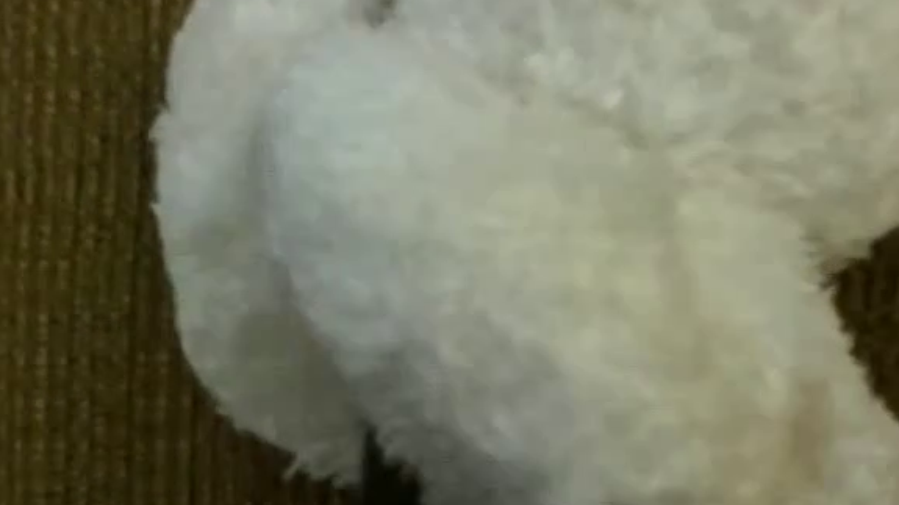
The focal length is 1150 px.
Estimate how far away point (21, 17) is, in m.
0.187
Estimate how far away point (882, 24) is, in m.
0.131
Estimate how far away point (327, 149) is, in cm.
11.7
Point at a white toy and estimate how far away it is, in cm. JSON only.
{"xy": [549, 305], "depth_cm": 11.3}
